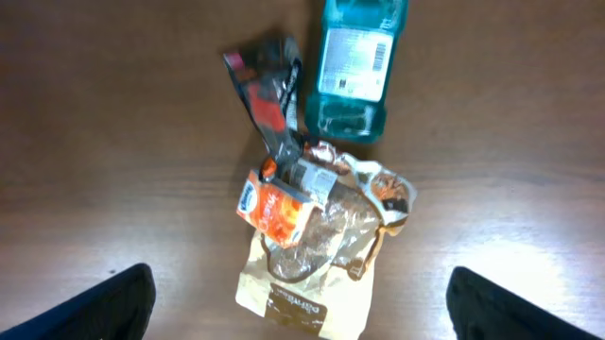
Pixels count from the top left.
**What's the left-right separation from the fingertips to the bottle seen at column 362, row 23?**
Right: 2.1 inches

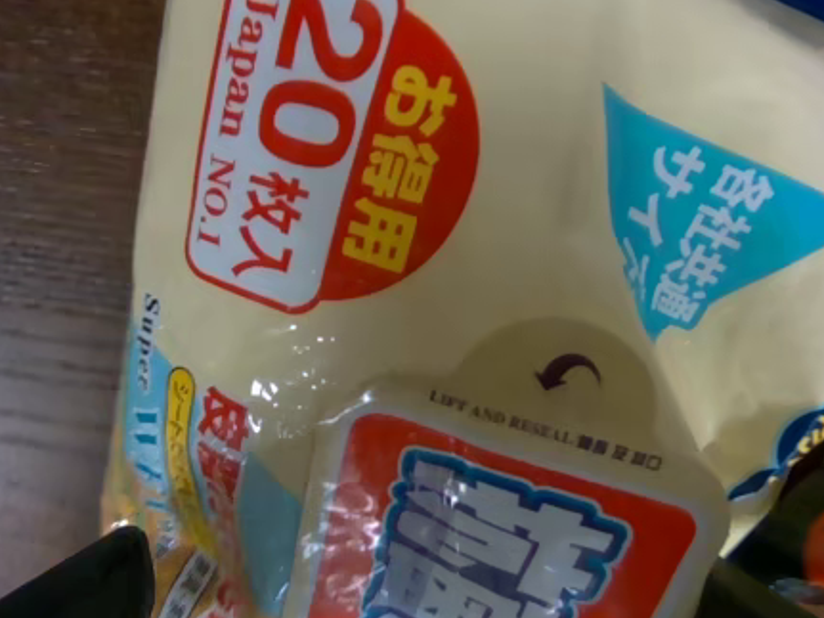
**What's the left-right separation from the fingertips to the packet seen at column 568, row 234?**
Right: 0.8 inches

